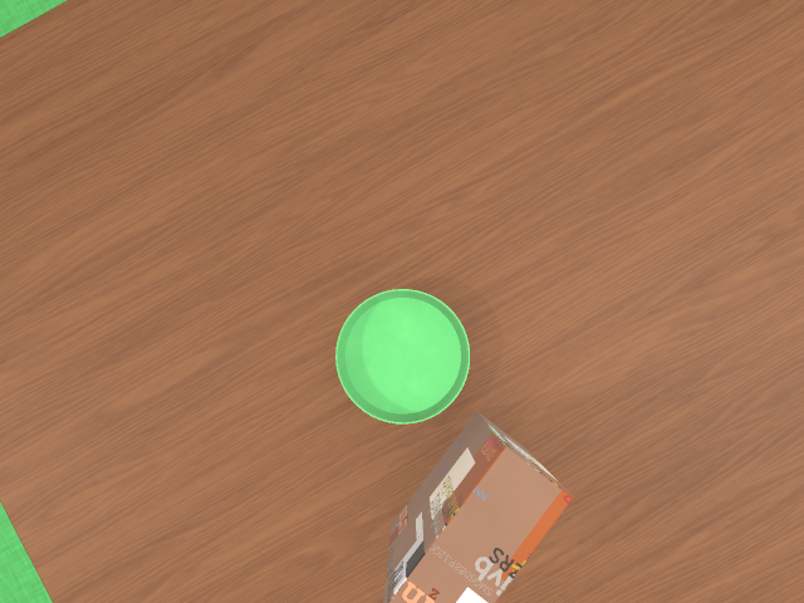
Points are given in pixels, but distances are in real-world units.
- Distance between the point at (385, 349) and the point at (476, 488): 15 centimeters
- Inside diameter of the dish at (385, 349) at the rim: 9 centimeters
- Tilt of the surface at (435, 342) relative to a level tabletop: 0 deg
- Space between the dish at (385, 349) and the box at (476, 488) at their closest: 2 centimeters
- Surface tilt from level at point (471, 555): 0 deg
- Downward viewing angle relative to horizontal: 87 deg
